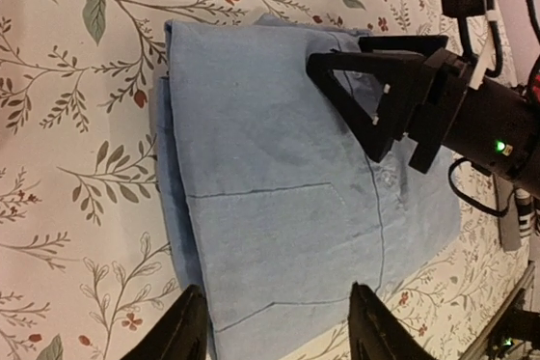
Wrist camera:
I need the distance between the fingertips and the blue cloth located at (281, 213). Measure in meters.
0.088 meters.
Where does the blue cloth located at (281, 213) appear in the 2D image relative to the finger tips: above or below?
Above.
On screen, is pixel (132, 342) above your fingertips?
No.
